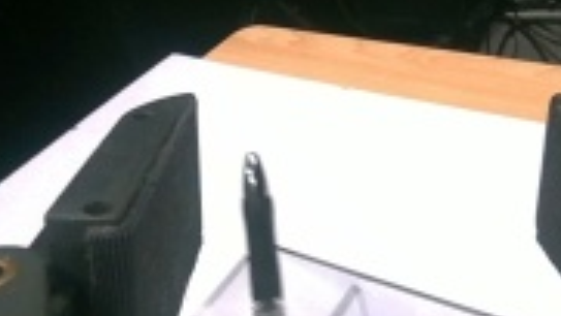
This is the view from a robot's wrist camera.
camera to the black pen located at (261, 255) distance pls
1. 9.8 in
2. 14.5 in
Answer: 1.
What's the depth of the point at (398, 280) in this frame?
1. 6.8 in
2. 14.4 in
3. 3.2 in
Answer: 2.
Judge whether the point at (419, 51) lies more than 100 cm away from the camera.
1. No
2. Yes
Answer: 1.
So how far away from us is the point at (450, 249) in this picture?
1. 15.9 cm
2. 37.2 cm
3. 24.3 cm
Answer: 2.
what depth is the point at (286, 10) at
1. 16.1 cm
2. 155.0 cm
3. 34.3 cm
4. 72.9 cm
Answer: 2.
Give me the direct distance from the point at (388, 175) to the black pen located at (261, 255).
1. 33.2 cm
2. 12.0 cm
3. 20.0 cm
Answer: 3.
